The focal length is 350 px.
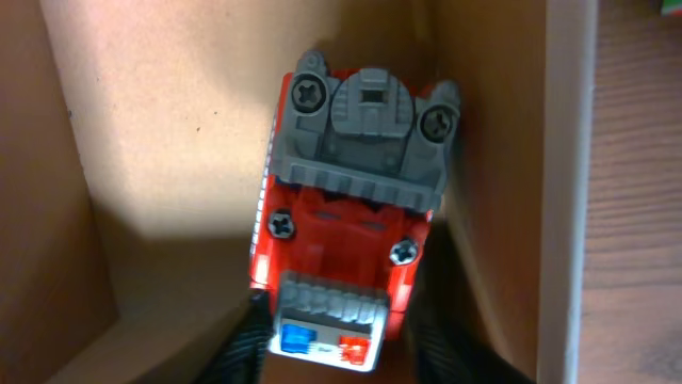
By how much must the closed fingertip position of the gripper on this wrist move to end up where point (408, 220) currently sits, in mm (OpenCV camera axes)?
(23, -25, 17)

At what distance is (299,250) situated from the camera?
0.361 feet

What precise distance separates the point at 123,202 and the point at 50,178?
0.102ft

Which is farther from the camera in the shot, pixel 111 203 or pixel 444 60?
pixel 111 203

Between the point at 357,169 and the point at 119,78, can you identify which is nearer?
the point at 357,169

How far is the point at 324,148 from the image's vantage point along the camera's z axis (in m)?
0.110

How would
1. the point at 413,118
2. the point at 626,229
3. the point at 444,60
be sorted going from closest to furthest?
the point at 413,118, the point at 444,60, the point at 626,229

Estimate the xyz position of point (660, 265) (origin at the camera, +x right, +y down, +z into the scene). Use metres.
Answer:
(0.159, 0.037, 0.169)

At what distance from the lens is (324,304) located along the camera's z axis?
0.317 ft

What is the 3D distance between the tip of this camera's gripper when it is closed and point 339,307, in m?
0.003

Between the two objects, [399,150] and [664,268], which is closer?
[399,150]

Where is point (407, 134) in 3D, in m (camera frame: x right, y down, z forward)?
(0.022, -0.017, 0.108)

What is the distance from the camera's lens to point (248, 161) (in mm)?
166

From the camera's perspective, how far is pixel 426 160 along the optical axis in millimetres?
107

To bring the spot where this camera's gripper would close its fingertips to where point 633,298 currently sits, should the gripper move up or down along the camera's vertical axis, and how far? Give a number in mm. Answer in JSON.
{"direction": "down", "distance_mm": 20}

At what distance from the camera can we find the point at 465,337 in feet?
0.229

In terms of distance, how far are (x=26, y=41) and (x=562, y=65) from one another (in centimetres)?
19.9

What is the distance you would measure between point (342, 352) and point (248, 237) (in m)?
0.092

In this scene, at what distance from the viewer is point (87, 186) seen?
0.173 m

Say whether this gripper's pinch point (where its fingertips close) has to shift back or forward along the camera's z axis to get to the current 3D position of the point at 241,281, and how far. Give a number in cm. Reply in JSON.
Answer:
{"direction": "forward", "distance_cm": 8.5}

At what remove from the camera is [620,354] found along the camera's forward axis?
0.180m

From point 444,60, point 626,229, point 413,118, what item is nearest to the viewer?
point 413,118

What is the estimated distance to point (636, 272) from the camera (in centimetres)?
17.1

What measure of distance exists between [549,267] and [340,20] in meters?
0.129

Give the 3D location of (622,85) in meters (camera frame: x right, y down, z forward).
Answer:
(0.128, -0.047, 0.153)

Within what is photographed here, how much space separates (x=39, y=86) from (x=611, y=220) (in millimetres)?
271
